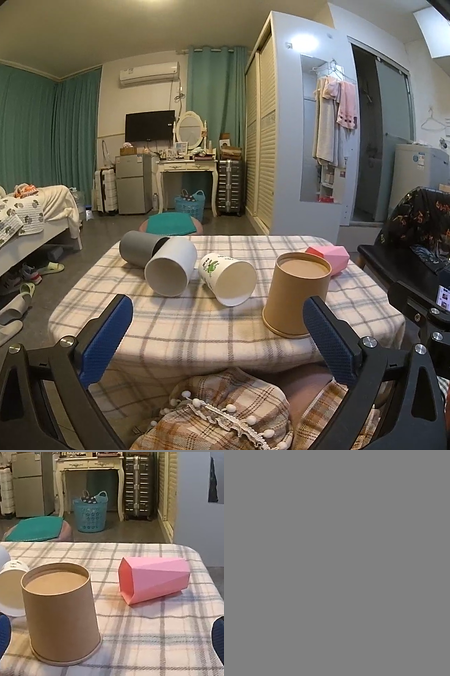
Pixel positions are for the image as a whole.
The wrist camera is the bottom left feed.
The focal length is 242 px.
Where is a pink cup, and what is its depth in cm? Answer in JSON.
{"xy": [154, 579], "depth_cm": 33.2}
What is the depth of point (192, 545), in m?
1.540
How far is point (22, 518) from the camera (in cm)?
291.3
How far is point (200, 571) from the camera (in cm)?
43.3
